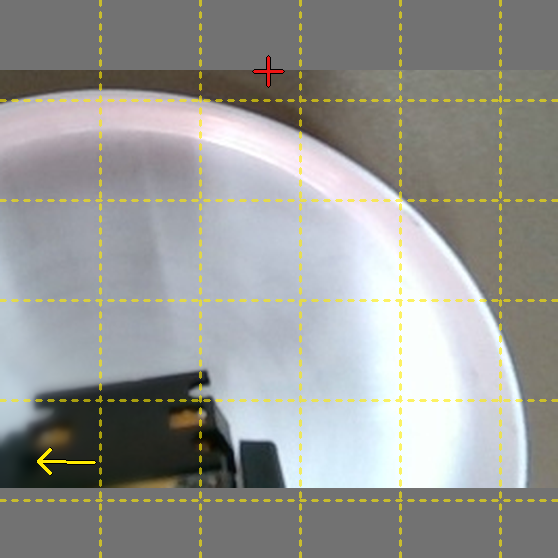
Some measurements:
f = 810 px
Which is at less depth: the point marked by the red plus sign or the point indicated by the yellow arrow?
the point indicated by the yellow arrow

